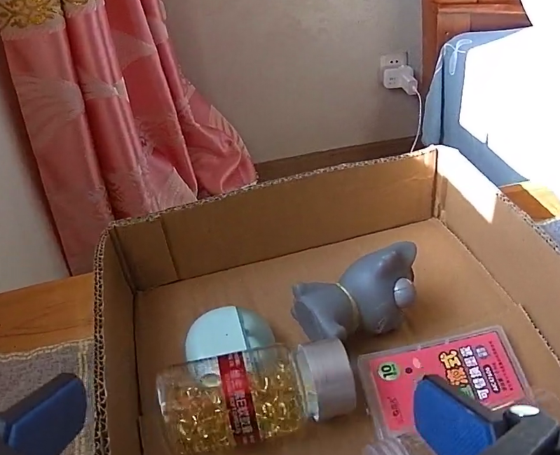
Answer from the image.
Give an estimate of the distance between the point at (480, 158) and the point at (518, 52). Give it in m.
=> 0.268 m
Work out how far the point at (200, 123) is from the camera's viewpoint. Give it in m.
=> 1.142 m
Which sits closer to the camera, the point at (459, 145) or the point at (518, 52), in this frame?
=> the point at (518, 52)
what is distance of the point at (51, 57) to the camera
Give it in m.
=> 0.664 m
